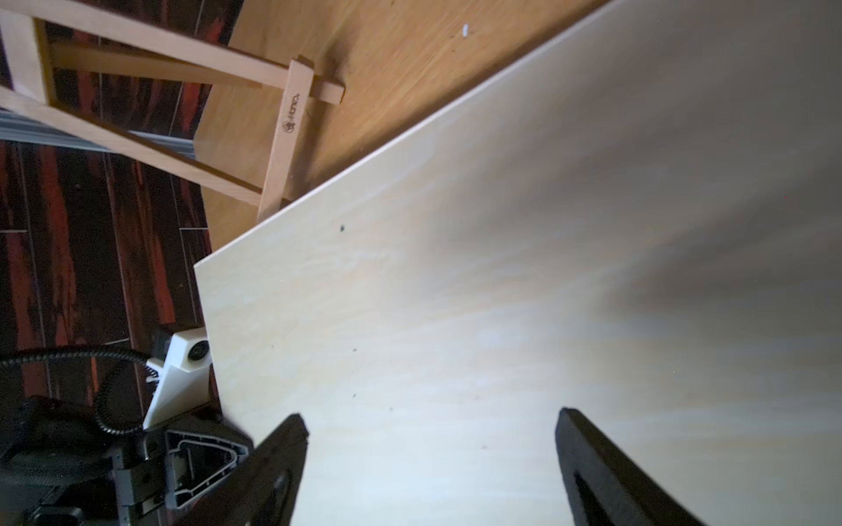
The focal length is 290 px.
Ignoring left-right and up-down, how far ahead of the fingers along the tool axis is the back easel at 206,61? Around 24.6 cm to go.
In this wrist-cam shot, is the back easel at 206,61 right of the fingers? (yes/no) no
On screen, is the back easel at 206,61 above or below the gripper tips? In the image, the back easel at 206,61 is above the gripper tips.
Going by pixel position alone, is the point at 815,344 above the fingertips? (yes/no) Yes.
